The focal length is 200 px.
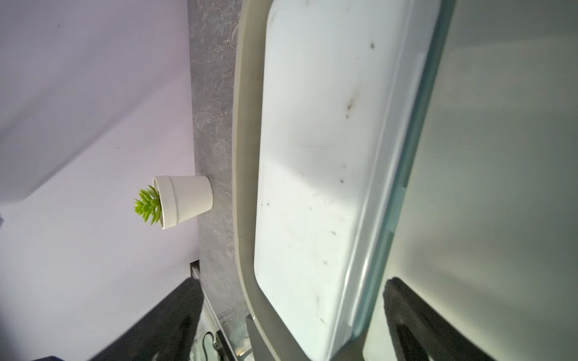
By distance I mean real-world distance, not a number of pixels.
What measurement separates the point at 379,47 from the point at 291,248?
104 mm

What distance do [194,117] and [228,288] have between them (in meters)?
0.32

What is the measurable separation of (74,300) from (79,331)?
11.5cm

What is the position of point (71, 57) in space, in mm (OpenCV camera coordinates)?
(-350, -178, 323)

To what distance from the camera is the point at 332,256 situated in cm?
10.0

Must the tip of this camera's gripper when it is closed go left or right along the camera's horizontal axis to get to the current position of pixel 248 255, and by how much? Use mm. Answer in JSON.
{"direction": "left", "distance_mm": 35}

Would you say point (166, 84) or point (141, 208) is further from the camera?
point (166, 84)

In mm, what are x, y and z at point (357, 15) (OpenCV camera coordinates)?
(25, -55, 75)

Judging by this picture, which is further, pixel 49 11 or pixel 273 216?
pixel 49 11

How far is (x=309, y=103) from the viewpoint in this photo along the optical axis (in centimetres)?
9.7

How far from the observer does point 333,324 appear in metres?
0.11

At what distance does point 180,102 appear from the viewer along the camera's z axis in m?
0.44

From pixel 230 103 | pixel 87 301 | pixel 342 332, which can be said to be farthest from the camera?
pixel 87 301

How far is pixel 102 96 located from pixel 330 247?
18.74 inches

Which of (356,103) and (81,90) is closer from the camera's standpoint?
(356,103)

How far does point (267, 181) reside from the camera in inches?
5.31

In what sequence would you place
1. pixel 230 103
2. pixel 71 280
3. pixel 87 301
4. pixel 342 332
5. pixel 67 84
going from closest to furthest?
pixel 342 332
pixel 230 103
pixel 67 84
pixel 71 280
pixel 87 301

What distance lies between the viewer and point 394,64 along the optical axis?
69 mm

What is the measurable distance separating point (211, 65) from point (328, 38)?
10.78 inches

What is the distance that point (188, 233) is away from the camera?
1.935ft

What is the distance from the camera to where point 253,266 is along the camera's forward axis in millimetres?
169

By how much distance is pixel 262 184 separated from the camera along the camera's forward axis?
13.9 cm

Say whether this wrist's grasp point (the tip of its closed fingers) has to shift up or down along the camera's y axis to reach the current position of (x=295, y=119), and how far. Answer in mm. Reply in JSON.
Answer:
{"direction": "up", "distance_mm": 79}

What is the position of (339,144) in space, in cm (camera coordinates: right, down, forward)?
(2.2, -1.3, 8.8)

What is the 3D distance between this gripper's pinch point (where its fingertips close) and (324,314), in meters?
0.03

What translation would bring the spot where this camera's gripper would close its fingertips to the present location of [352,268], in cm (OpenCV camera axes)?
(3.0, -0.9, 0.2)

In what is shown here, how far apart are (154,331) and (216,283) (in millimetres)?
438
